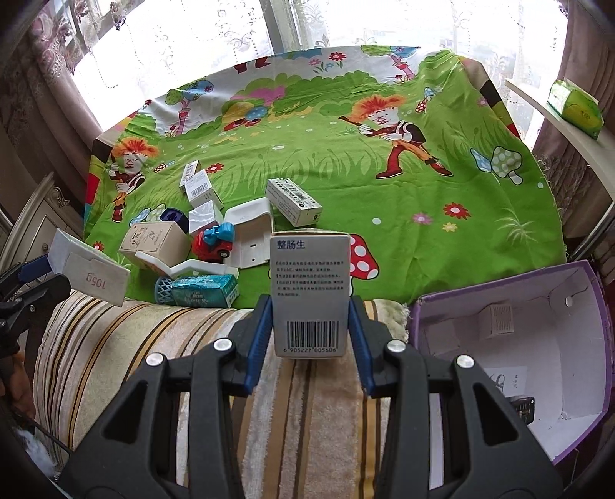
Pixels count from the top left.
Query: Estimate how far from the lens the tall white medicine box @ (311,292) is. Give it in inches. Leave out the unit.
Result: 4.5
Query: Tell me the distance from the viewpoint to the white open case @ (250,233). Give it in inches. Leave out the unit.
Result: 10.9
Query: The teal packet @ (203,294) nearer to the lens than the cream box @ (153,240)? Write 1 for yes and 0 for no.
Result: 1
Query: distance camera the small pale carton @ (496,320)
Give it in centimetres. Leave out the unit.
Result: 21.9
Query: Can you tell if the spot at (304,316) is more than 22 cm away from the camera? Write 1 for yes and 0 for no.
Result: 0
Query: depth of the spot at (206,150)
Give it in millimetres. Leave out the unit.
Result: 463
